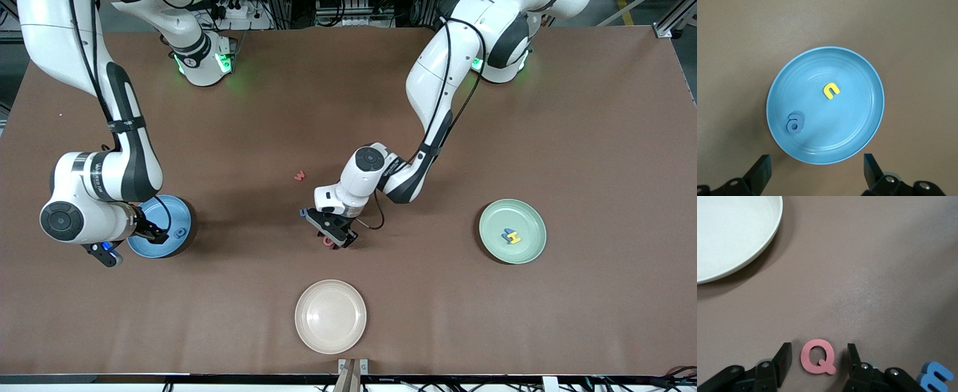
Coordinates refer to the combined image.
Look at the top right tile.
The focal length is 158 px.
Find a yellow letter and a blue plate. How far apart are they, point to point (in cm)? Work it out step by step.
Yellow letter: at (827, 89), depth ≈ 25.8 cm
Blue plate: at (852, 123), depth ≈ 29.1 cm
Offset across the image ≈ 7.6 cm
Depth offset = 29.1 - 25.8 = 3.3 cm
Total distance = √(offset across the image² + depth offset²) = √(7.6² + 3.3²) = 8.3 cm
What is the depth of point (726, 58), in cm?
22.1
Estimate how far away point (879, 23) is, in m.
0.270
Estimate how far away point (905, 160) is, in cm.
35.9
